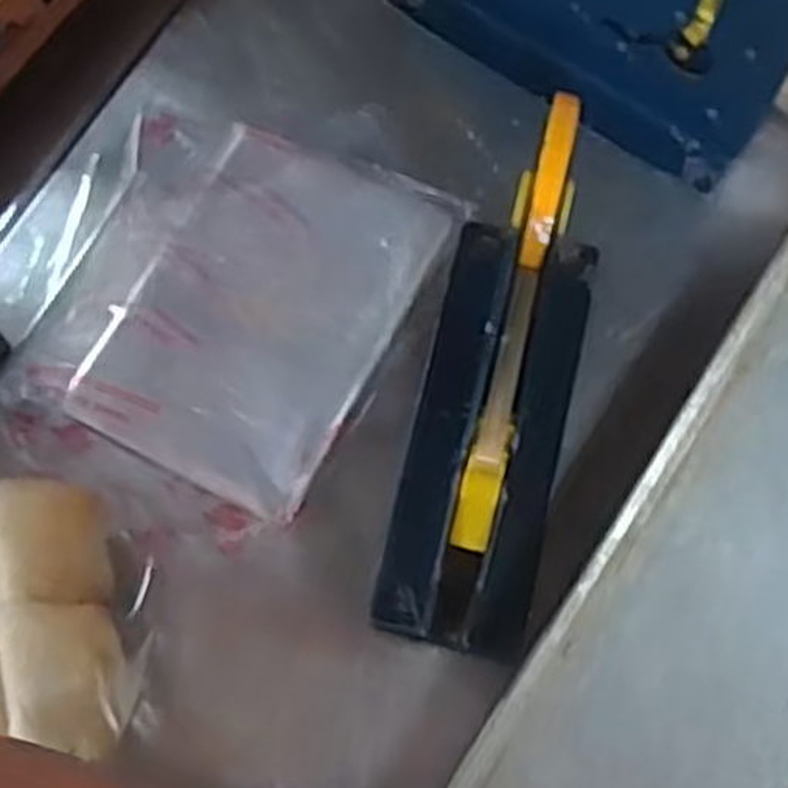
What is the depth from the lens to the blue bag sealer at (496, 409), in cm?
48.9
